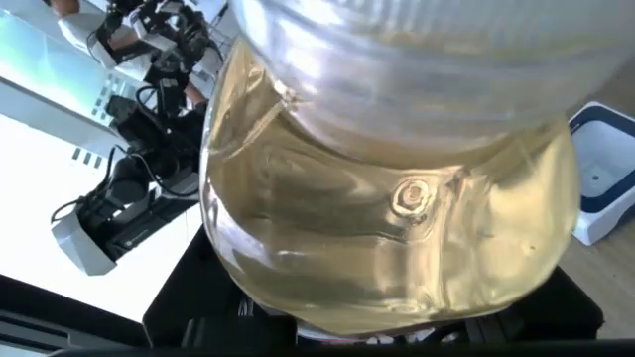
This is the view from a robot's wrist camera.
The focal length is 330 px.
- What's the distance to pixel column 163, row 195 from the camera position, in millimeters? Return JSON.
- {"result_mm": 557}
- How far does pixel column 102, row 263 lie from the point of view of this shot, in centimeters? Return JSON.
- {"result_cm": 58.9}
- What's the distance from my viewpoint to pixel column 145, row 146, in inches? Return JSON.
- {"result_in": 20.3}
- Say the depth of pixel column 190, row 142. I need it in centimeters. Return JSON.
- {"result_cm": 54.0}
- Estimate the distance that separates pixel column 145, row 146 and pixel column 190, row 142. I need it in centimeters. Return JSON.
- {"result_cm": 6.9}
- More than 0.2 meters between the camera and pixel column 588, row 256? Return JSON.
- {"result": true}
